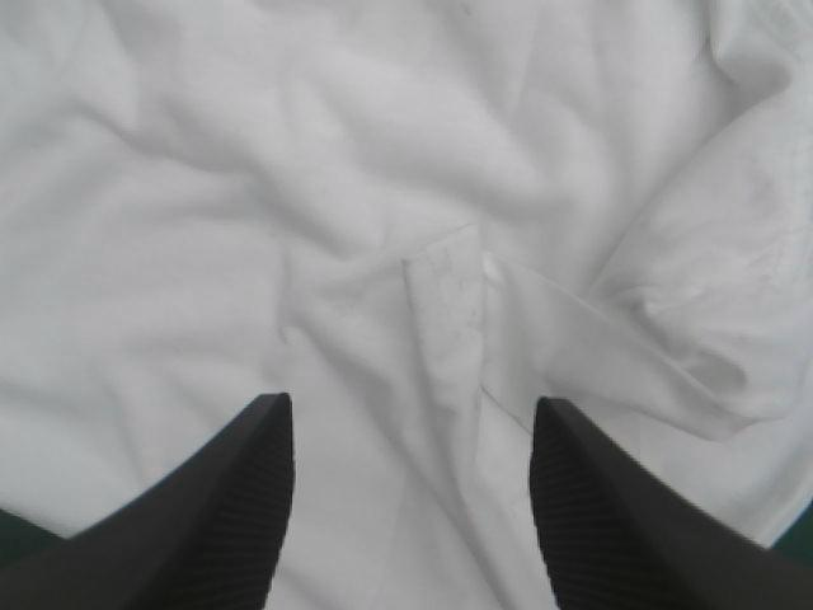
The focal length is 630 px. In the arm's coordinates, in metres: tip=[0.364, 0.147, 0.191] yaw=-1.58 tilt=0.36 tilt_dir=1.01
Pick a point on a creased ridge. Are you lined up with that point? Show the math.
Creased ridge: at (445, 292)
Going straight down, the gripper lands at: (495, 324)
Gap right in the image ≈ -0.018 m
Gap up in the image ≈ 0.009 m
Image right, in the arm's axes = (cos(yaw), sin(yaw)) = (cos(-1.58), sin(-1.58)) = (-0.009, -1.000)
Image up, in the arm's axes = (-sin(yaw), cos(yaw)) = (1.000, -0.009)
Move = gap right × image right + gap up × image up = -0.018 × (-0.009, -1.000) + 0.009 × (1.000, -0.009) = (0.009, 0.018) m
Goal = tip + move = (0.364, 0.147) + (0.009, 0.018) = (0.373, 0.165) m
Length of the move = √(0.009² + 0.018²) = 0.02012 m
Lined up (within 0.02 m)? 0.02012 ≥ 0.02, so no
